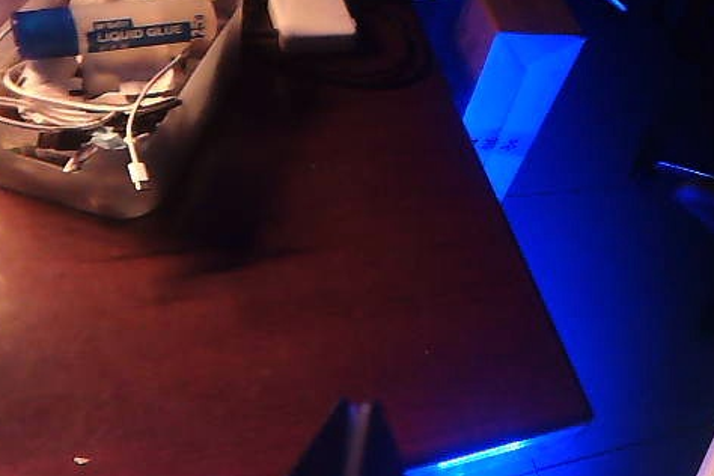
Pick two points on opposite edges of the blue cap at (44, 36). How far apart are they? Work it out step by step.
Physical size ≈ 3.6 cm
Edges: (42, 10), (47, 58)
Size in pixels = √((47 − 42)² + (58 − 10)²) = 48 px
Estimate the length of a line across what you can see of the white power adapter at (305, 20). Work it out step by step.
Physical size ≈ 8.4 cm
Edges: (271, 20), (353, 20)
Size in pixels = 353 − 271 = 82 px
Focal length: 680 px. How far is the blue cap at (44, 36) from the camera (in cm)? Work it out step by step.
Distance = focal length × physical size ÷ size in pixels = 680 × 3.6 ÷ 48 = 51.0 cm
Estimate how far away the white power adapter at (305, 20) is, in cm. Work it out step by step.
Distance = focal length × physical size ÷ size in pixels = 680 × 8.4 ÷ 82 = 69.7 cm
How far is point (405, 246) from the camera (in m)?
0.582
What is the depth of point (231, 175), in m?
0.590
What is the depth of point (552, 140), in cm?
186.1
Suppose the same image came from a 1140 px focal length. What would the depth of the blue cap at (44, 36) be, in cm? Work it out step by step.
Distance = focal length × physical size ÷ size in pixels = 1140 × 3.6 ÷ 48 = 85.5 cm
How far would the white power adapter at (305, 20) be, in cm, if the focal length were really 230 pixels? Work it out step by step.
Distance = focal length × physical size ÷ size in pixels = 230 × 8.4 ÷ 82 = 23.6 cm
